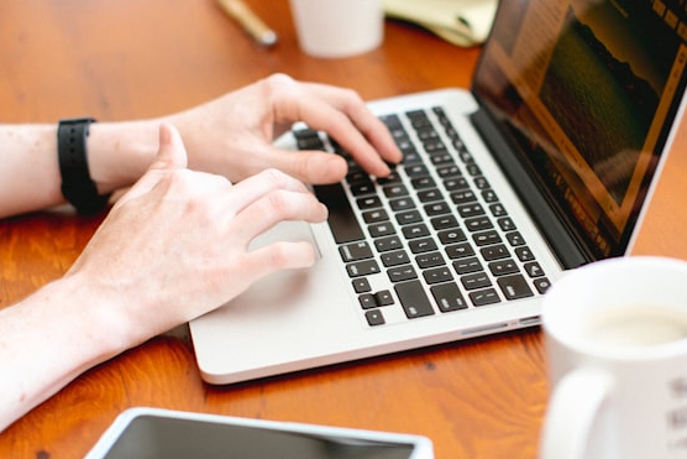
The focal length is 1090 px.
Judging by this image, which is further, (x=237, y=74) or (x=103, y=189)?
(x=237, y=74)

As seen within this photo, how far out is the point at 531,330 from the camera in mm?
750

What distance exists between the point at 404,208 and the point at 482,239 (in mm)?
91

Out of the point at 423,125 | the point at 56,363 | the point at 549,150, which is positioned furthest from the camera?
the point at 423,125

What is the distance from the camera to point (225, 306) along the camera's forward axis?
2.61ft

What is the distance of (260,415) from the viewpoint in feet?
2.32

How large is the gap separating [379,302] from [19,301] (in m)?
0.29

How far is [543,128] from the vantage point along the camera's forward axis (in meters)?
0.89

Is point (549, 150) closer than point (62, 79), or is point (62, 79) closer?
point (549, 150)

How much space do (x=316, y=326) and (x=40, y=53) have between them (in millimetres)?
679

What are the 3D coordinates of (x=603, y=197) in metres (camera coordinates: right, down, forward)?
(0.18, -0.02, 0.75)

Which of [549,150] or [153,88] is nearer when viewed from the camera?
[549,150]

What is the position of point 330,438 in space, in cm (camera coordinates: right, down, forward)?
(-1, 12, 64)

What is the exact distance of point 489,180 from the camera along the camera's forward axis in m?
0.91

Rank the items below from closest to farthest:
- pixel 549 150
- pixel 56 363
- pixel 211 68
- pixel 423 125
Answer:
pixel 56 363 → pixel 549 150 → pixel 423 125 → pixel 211 68

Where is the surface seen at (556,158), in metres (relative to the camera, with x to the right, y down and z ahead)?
(0.17, -0.06, 0.85)

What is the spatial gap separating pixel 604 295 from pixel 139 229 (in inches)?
14.5

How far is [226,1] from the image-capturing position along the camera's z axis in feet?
4.40

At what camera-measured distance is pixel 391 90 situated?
1133 mm

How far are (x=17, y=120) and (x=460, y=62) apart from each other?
46cm

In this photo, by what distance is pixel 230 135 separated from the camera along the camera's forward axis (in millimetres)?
966

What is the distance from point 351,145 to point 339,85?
24 centimetres

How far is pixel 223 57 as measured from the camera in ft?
4.06
